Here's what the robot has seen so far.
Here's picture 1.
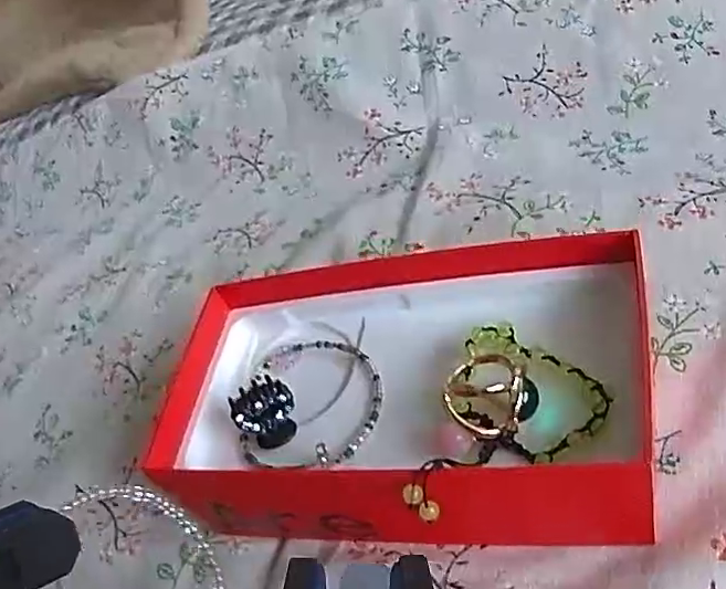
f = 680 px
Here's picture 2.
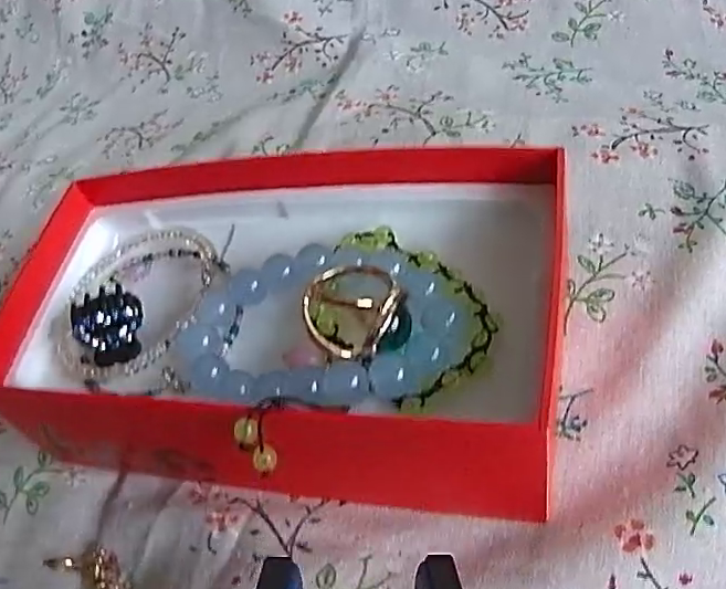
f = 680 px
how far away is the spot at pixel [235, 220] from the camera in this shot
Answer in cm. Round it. 23 cm.
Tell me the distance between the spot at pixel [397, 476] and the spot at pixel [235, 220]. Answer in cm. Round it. 11 cm.
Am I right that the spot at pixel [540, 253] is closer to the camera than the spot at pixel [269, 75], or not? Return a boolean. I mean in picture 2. True
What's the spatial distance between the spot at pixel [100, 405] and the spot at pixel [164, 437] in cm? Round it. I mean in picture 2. 2 cm.
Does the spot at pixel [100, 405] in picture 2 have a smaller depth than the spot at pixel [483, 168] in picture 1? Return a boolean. True
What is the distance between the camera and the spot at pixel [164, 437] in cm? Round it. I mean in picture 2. 18 cm.
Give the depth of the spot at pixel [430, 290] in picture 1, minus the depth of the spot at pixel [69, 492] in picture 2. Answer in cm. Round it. 3 cm.
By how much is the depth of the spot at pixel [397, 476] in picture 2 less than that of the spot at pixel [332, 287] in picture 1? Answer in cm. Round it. 11 cm.
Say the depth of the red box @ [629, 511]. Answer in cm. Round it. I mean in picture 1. 18 cm.
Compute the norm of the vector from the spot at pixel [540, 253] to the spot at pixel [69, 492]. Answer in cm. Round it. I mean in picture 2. 18 cm.
